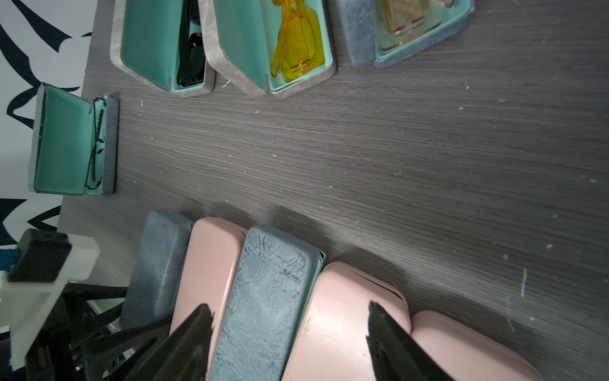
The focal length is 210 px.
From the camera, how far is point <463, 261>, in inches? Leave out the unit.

5.8

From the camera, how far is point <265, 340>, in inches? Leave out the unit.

7.1

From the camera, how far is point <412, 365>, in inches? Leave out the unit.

2.6

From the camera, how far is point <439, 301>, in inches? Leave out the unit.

6.0

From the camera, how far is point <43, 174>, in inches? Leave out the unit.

13.0

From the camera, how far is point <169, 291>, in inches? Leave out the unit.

9.2

